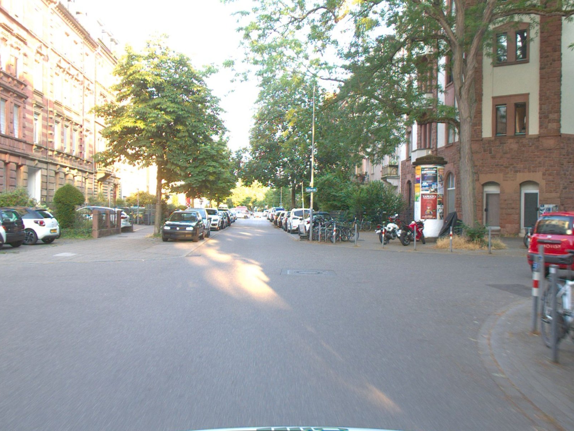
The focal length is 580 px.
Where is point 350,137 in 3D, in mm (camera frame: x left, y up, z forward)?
(-3210, 3778, 29495)

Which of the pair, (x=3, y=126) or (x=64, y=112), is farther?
(x=64, y=112)

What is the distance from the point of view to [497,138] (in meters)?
32.9

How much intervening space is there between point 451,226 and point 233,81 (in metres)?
12.4

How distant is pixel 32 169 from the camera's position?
39.9 metres

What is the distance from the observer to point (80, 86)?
47.8 metres

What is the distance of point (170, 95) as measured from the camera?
2914cm

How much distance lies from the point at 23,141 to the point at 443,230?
2613 cm

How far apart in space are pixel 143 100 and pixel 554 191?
22316 millimetres

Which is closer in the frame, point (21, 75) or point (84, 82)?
point (21, 75)

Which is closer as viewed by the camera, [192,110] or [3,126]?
[192,110]

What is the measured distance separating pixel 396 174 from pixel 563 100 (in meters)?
19.3

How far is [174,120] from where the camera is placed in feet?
92.5

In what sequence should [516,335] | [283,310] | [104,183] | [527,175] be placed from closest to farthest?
[516,335]
[283,310]
[527,175]
[104,183]

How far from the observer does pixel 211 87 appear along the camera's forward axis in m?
30.0

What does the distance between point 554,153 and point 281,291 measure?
25.9 metres

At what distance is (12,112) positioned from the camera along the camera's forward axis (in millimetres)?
34730

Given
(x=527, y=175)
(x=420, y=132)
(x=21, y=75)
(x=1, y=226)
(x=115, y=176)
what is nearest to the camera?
(x=1, y=226)

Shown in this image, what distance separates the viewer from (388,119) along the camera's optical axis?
30963 millimetres

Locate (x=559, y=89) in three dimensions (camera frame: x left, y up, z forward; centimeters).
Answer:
(-1452, 639, 3122)

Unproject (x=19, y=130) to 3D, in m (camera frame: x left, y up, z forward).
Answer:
(16.94, 5.09, 36.18)

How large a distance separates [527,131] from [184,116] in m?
18.7

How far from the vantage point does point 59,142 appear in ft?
141
